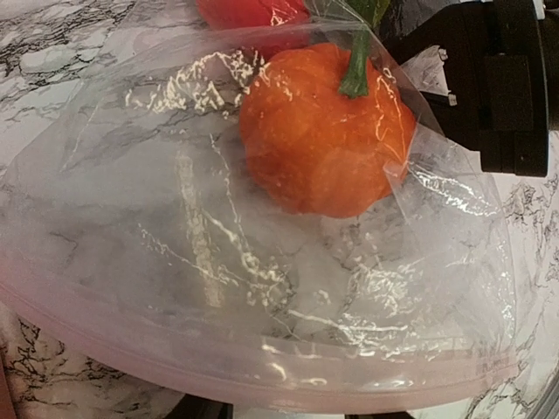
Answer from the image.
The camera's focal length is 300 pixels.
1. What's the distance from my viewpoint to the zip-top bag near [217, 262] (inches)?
It's 5.0 in away.
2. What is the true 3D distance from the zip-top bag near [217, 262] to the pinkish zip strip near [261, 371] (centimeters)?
I get 5.3 cm.
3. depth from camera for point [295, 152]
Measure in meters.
Somewhere near 0.105 m.
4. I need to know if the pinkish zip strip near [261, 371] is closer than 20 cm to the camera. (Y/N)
Y.
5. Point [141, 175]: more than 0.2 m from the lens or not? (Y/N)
N.
